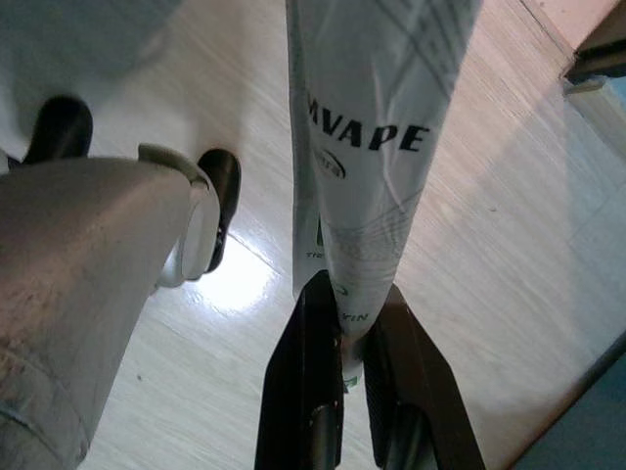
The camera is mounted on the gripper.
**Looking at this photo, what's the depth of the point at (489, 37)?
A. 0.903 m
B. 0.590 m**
B.

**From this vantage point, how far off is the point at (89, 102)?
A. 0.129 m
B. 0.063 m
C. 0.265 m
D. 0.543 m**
D.

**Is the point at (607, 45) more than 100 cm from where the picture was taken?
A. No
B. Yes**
A.

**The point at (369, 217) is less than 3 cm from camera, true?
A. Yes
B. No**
B.

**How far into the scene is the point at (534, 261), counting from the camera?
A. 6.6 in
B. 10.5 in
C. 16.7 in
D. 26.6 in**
D.

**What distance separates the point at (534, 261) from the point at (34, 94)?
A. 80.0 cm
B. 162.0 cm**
A.

